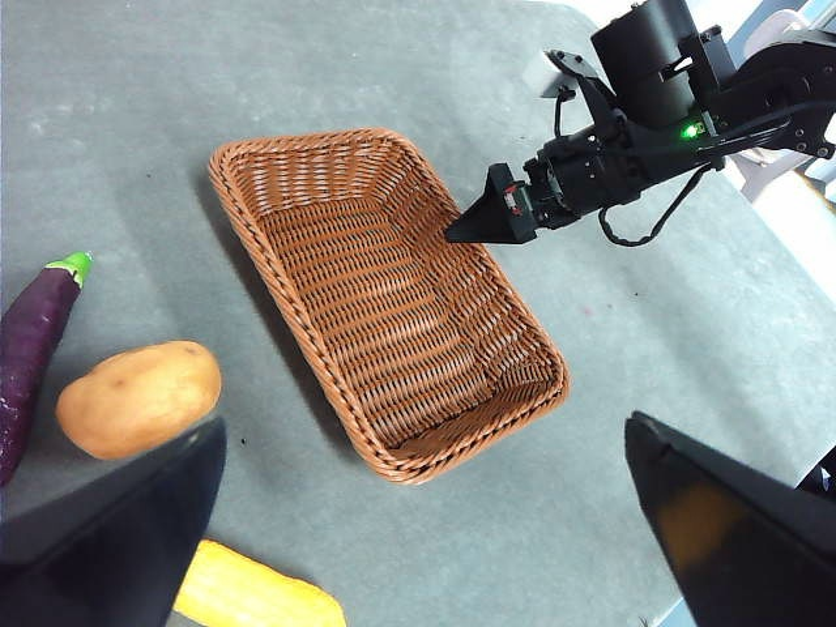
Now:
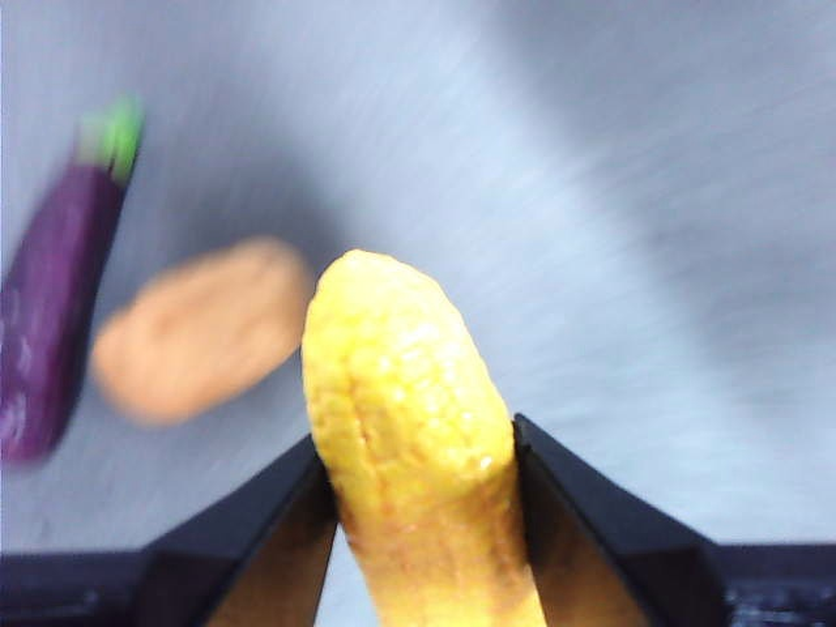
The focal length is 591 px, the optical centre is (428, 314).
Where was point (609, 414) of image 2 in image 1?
hidden
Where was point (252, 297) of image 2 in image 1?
[184, 365]
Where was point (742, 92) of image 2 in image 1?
[506, 268]
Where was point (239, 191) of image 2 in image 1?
[162, 308]
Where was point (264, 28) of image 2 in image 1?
[187, 203]
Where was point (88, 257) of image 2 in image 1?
[49, 342]
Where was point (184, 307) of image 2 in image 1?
[135, 369]
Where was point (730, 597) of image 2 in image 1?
on the gripper
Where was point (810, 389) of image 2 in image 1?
[564, 455]
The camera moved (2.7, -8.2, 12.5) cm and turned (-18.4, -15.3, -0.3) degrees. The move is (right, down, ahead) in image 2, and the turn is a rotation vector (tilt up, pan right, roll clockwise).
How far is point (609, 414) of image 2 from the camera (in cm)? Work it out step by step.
In image 1: hidden, so can't triangulate
Depth ≈ 32.3 cm
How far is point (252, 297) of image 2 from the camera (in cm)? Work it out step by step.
In image 1: (184, 365)
Lens distortion: small
With the camera's turn undone = (184, 365) rotated by (18.4, 15.3, 0.3) degrees = (352, 174)
Parallax in y = 174 - 297 = -123 px
Pixels from centre = 174 - 314 = -140 px
Depth = (focal length × move down - pixels from centre × move ahead) / parallax = (591 × (-8.2) - (-140) × 12.5) / (-123) = (-4846.2 - (-1750)) / (-123) = -3096.2 / (-123) = 25.2 cm
